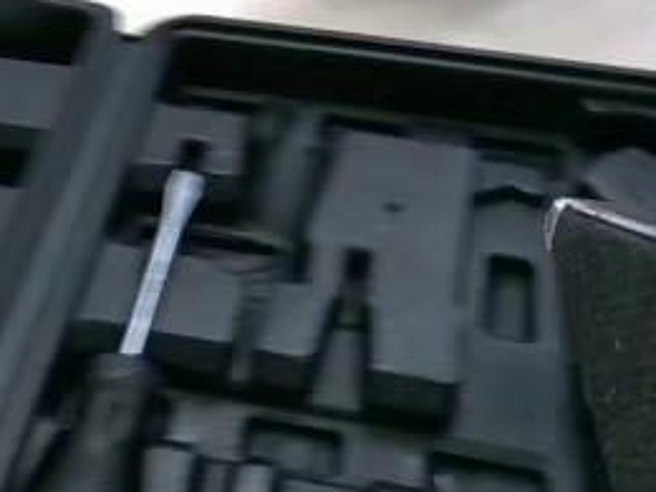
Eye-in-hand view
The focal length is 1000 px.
What's the depth of the spot at pixel 457,268 in this frame? Approximately 27.2 centimetres
The spot at pixel 276,127 vs the spot at pixel 394,432: how much deeper into the scene is the first? Approximately 7.0 centimetres
how far away is the spot at pixel 3,402 from the camera in this shot Approximately 22.0 centimetres
Quick one: depth of the spot at pixel 175,369? Approximately 24.7 centimetres
Depth of the spot at pixel 561,490 from the viewer? Approximately 24.2 centimetres
What distance is the spot at pixel 29,256 from the camera at? Approximately 25.0 centimetres
